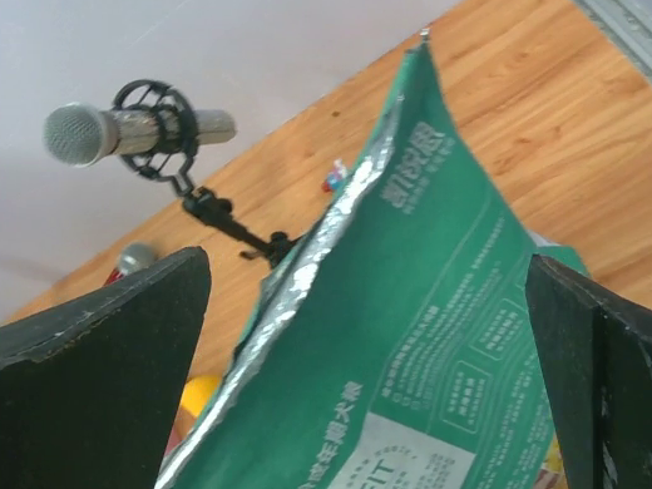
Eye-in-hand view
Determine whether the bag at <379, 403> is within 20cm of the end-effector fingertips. Yes.
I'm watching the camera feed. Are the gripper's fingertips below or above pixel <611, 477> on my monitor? Above.
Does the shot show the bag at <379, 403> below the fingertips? Yes.
